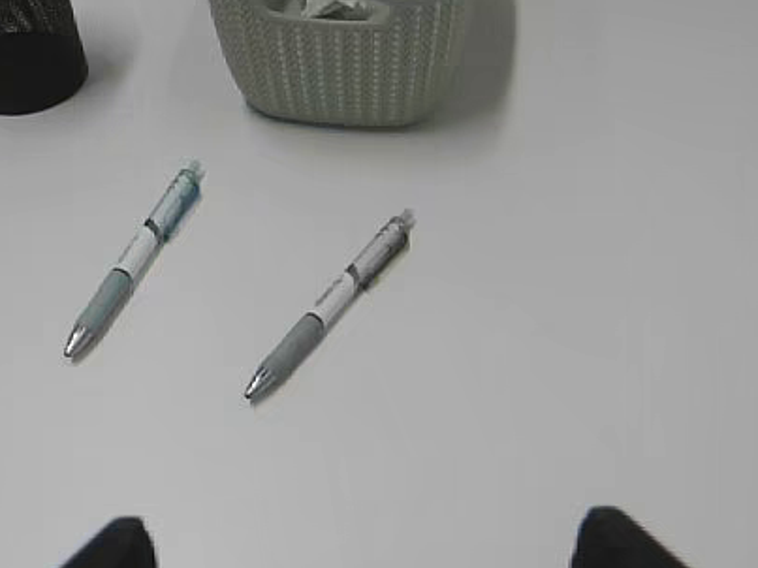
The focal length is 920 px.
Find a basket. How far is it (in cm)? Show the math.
Position in the image: (380, 70)
Endpoints: (224, 51), (459, 51)
Span in the image = 459 - 224 = 235 px
Real span: about 13.1 cm
Distance = focal length * real span / span in the image = 920 * 13.1 / 235 = 51.3 cm
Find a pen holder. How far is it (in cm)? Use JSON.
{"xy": [8, 36], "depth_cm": 51.5}
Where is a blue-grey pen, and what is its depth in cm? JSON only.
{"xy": [117, 286], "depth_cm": 45.2}
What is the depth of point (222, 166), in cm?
52.1
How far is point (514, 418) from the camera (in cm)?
41.3
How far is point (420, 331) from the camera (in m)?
0.445
